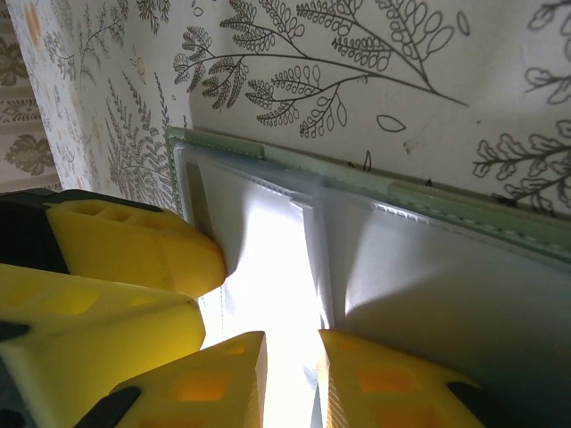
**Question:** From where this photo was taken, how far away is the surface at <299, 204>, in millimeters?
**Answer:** roughly 92 millimeters

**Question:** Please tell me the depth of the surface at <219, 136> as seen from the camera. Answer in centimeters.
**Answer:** roughly 11.9 centimeters

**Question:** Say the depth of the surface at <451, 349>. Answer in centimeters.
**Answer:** roughly 7.1 centimeters

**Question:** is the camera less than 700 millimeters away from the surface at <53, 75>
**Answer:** yes

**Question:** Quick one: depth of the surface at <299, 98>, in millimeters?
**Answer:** roughly 86 millimeters

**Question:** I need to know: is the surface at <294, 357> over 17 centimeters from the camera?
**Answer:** no

